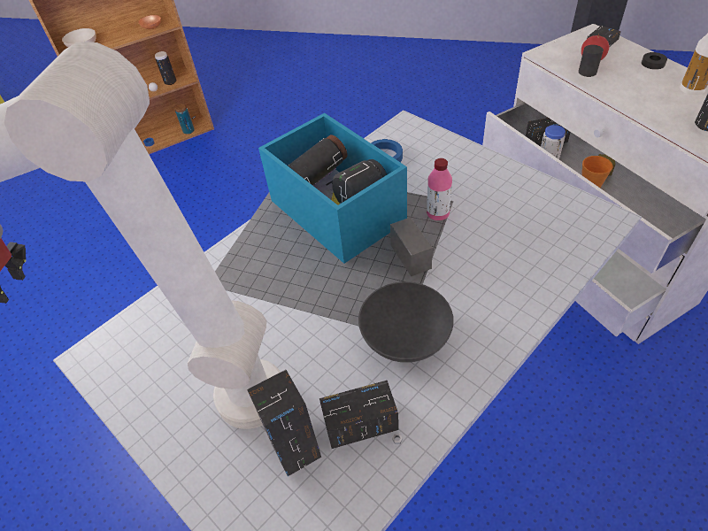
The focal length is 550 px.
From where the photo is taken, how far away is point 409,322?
45.22 inches

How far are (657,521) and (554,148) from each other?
45.21 inches

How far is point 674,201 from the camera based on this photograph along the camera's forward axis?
67.48 inches

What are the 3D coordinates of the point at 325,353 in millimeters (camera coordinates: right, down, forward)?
(-59, 179, 1121)

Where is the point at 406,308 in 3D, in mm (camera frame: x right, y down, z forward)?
(111, 91, 1164)

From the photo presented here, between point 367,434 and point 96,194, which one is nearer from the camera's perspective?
point 96,194

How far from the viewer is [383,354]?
1040mm

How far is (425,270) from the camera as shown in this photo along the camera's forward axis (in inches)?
48.73

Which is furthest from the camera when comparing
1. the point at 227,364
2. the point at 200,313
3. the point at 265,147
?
the point at 265,147

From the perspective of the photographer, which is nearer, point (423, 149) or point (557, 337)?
point (423, 149)

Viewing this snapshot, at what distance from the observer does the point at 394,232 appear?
123.8cm

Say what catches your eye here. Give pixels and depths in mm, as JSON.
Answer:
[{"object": "bottle", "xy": [439, 191], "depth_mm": 1274}, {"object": "box", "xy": [286, 421], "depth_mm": 831}, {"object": "jar", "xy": [357, 179], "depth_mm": 1221}]

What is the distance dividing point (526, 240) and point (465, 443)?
765 mm

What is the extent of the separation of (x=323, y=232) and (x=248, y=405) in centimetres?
44.1

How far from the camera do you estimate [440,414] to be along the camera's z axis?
1016mm

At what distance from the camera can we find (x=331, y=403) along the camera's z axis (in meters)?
0.969

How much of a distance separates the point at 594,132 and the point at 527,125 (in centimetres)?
41.4

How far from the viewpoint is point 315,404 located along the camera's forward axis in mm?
1048
